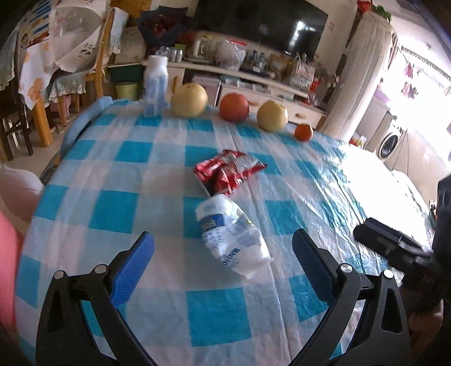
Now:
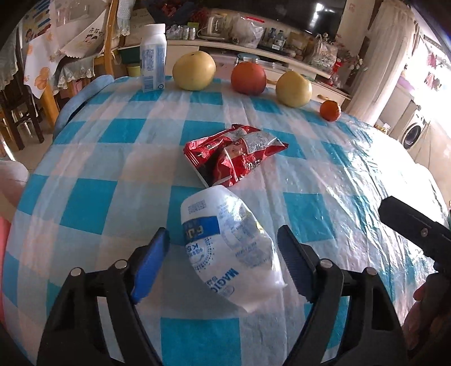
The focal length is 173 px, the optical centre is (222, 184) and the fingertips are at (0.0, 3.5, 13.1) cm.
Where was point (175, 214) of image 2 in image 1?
[190, 216]
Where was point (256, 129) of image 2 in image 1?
[242, 154]
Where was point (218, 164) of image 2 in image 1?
[218, 180]
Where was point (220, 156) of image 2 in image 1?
[219, 175]
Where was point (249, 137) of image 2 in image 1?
[238, 160]
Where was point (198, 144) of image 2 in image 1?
[203, 165]
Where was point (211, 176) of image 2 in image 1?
[212, 190]
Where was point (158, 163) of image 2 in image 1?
[170, 179]
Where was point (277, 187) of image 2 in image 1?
[260, 197]
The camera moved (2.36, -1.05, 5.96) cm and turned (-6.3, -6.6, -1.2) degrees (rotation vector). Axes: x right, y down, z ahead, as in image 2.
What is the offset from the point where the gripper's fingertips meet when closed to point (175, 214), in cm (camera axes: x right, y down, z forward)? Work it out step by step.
Match in image 1: (190, 216)
Lens distortion: small
With the camera's turn undone = (190, 216) rotated by (6.3, 6.6, 1.2) degrees = (210, 196)
Shift in x = 210 - 175 = 35 px
Pixels from centre = 210 - 222 = -12 px
Depth = (focal length * move right - pixels from centre * move ahead) / shift = (173 * 2.36 - (-12) * 5.96) / 35 = (408.28 - (-71.52)) / 35 = 479.8 / 35 = 13.7 cm
Right of the camera = (x - centre x) * depth / focal length = (175 - 222) * 13.7 / 173 = -3.7 cm
Down from the camera = (y - centre y) * depth / focal length = (214 - 184) * 13.7 / 173 = 2.4 cm
From the fingertips = (right, down, depth) - fingertips = (-3.7, 2.4, 13.7) - (0.0, 3.5, 13.1) = (-3.7, -1.1, 0.6) cm
Is that point where the fingertips would close? maybe
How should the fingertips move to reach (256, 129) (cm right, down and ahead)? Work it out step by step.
Match in image 1: (242, 154)
Lens distortion: small
With the camera's turn undone = (242, 154) rotated by (6.3, 6.6, 1.2) degrees = (264, 134)
Shift in x = 264 - 256 = 8 px, too small to triangulate
Depth: about 19.9 cm
Right of the camera: about 4.0 cm
Down from the camera: about -6.5 cm
From the fingertips = (right, down, depth) - fingertips = (4.0, -6.5, 19.9) - (0.0, 3.5, 13.1) = (4.0, -10.0, 6.8) cm
Is that point where the fingertips would close? no
